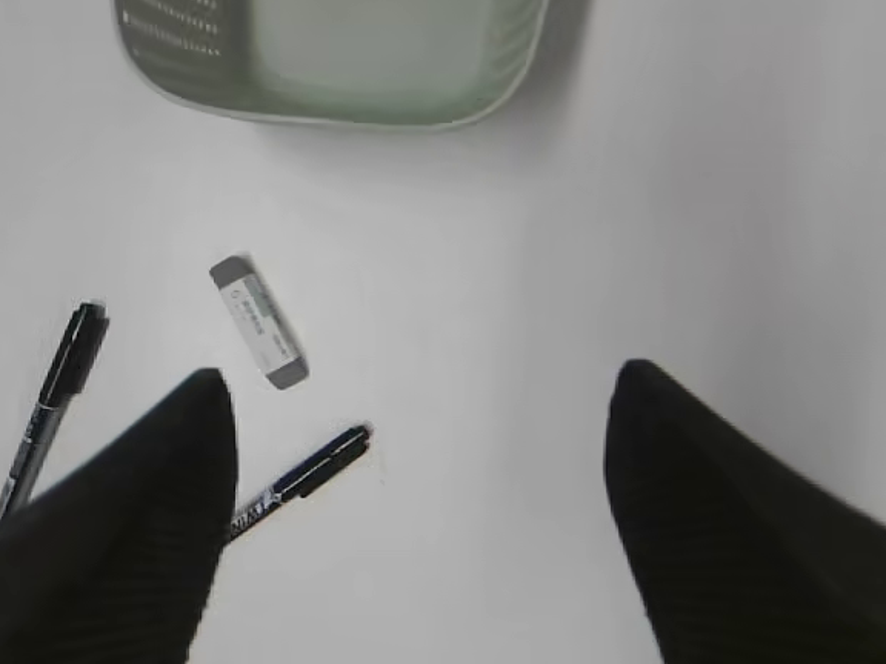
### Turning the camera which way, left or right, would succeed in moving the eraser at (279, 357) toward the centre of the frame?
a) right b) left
b

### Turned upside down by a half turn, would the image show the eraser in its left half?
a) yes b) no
b

